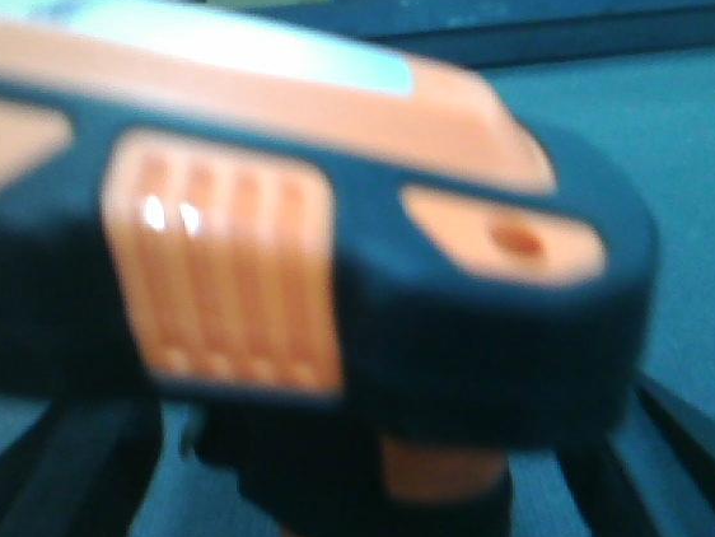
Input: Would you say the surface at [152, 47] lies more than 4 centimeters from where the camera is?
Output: Yes
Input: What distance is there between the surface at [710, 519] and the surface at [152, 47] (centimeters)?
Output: Approximately 7.7 centimeters
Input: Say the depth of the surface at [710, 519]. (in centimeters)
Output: Approximately 7.0 centimeters
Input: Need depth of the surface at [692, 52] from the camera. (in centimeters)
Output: Approximately 59.9 centimeters
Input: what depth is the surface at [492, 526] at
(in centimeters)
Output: Approximately 8.9 centimeters
